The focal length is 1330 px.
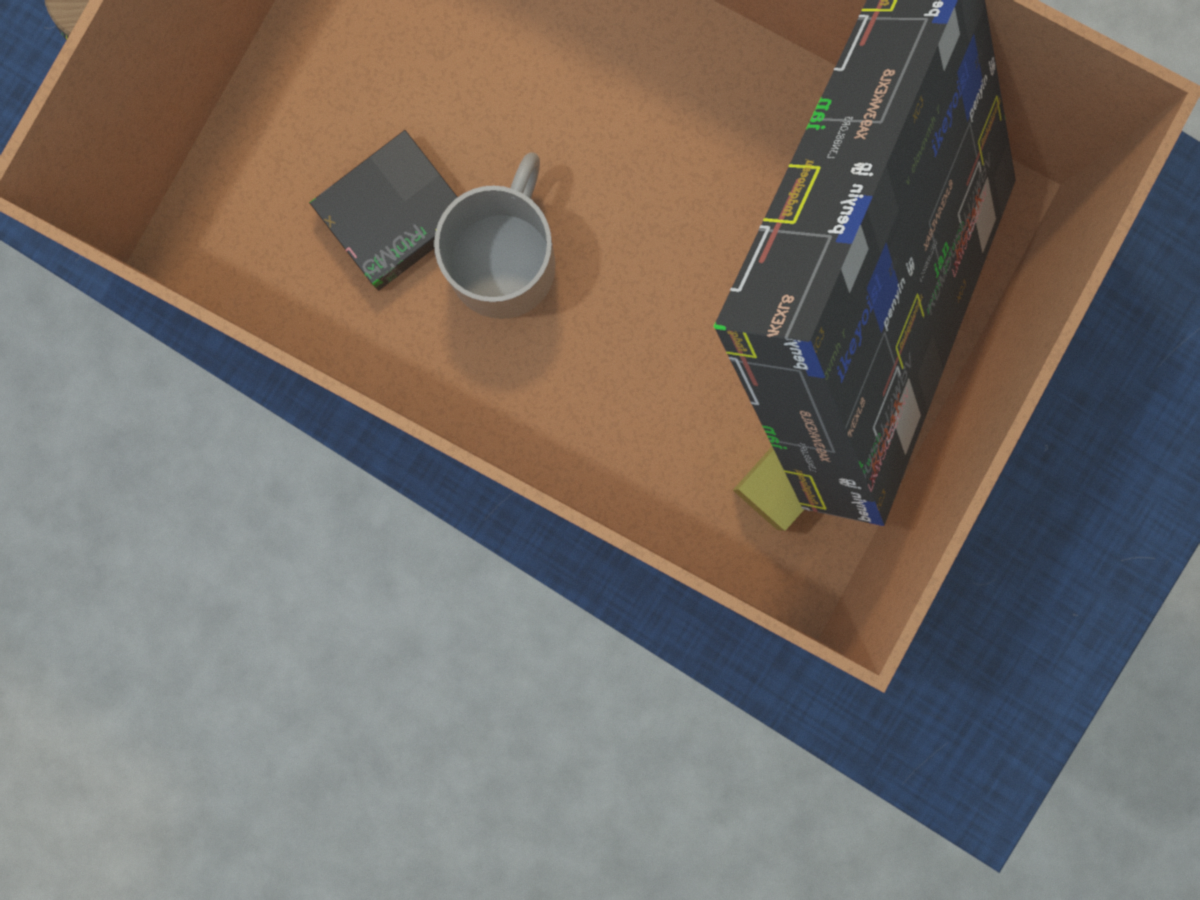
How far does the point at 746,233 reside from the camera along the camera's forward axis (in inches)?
39.03

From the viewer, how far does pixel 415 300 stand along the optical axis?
989mm

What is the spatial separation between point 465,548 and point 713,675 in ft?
2.942

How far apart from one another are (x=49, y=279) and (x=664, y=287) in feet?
3.919

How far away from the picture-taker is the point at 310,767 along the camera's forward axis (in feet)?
5.966

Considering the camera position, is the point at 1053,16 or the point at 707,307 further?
the point at 707,307

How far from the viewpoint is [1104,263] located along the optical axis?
771mm

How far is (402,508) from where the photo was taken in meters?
1.836

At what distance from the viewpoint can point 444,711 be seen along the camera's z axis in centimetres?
182.2

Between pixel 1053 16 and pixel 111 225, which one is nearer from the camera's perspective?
pixel 1053 16

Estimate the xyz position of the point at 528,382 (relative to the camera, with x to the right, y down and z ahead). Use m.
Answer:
(-0.053, -0.050, 0.986)

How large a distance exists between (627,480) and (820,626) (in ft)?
0.585

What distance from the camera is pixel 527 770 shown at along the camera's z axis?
1.818 meters

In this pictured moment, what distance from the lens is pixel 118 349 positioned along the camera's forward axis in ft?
6.061

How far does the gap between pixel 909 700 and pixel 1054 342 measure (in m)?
0.324

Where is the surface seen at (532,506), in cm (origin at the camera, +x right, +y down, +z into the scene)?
(-5.0, 4.2, 98.5)

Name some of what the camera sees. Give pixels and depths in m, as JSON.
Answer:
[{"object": "mug", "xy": [498, 246], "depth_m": 0.987}]

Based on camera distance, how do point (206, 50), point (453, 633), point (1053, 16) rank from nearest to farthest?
point (1053, 16) → point (206, 50) → point (453, 633)
